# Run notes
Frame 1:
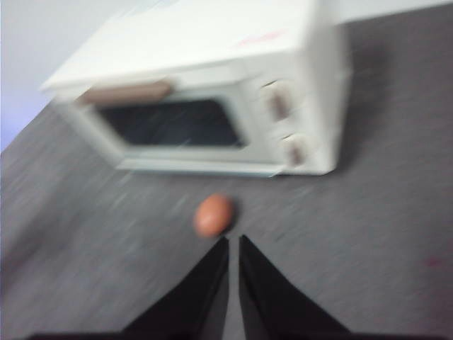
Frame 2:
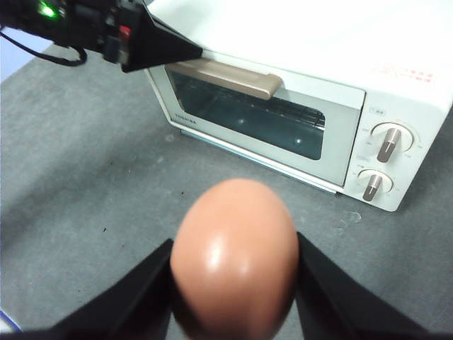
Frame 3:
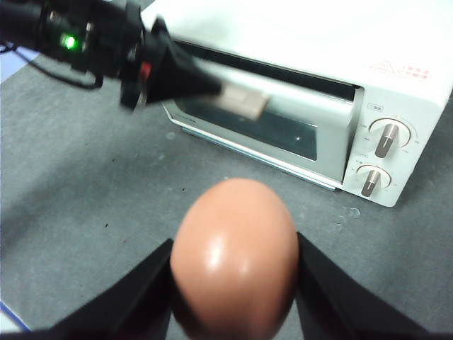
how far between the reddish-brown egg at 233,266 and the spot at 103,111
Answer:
60.4 centimetres.
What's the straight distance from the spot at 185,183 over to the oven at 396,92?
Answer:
31.9 centimetres.
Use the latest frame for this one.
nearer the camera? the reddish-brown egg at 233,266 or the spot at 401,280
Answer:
The reddish-brown egg at 233,266.
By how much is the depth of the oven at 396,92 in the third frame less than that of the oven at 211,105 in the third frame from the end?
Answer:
10.2 centimetres.
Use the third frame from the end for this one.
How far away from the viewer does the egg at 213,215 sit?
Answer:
40.0 centimetres.
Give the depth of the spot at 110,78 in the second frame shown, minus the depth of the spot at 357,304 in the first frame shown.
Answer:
36.0 centimetres.
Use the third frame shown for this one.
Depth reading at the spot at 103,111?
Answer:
62.0 centimetres.
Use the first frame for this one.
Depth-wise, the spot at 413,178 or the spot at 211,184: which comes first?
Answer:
The spot at 413,178.
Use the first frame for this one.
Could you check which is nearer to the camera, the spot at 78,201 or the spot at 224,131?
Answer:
The spot at 224,131.
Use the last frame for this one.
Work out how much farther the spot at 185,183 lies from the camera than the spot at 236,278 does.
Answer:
40.9 centimetres.
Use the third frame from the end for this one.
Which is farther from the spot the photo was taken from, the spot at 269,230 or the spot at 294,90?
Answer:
The spot at 269,230.
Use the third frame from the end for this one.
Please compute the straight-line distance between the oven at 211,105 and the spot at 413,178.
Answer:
25.4 centimetres.
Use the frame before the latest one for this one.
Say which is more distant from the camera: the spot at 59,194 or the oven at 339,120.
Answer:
The spot at 59,194.
